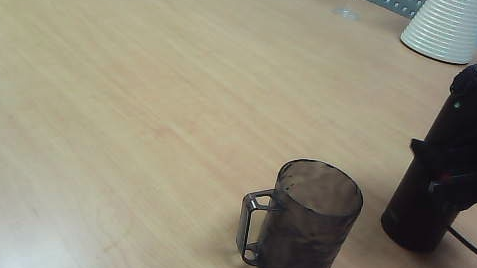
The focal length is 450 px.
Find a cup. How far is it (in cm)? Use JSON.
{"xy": [307, 224], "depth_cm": 37.3}
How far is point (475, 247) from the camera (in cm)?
48.7
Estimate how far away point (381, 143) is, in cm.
67.1
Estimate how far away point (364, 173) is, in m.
0.597
